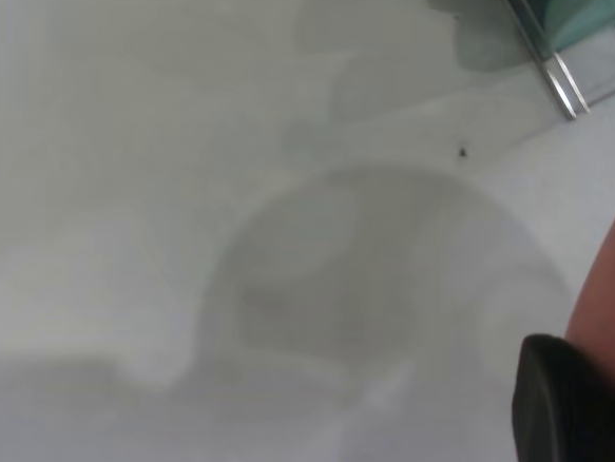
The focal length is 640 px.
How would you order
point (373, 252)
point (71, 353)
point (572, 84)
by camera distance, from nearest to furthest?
point (71, 353) → point (373, 252) → point (572, 84)

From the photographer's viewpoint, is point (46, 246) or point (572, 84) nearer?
point (46, 246)

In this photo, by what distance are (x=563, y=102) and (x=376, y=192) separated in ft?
0.503

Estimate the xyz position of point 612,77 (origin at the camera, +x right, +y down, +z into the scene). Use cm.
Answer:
(20.3, -10.2, 43.0)

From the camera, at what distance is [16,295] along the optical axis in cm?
27.4

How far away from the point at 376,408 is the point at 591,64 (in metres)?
0.270

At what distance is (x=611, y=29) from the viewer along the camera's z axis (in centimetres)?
43.9

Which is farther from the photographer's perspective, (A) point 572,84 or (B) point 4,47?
(A) point 572,84

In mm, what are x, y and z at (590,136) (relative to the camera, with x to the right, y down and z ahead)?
(181, -61, 414)

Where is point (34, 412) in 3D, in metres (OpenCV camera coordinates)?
(-0.111, 0.074, 0.269)

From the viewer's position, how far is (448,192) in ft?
1.197

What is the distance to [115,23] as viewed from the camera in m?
0.310

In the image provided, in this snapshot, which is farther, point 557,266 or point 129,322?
point 557,266

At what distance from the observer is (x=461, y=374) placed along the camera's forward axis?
0.346m

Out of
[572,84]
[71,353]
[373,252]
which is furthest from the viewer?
[572,84]

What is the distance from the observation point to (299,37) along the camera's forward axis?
346 mm

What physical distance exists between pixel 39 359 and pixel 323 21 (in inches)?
8.70

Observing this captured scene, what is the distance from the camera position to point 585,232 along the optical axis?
398 mm

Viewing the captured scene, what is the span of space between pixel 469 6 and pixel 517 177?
0.108 metres

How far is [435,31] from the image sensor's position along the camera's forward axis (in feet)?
1.252

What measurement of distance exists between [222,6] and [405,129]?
0.117m

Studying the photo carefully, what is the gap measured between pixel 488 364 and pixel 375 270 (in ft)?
0.278

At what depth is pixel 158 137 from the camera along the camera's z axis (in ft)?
1.011
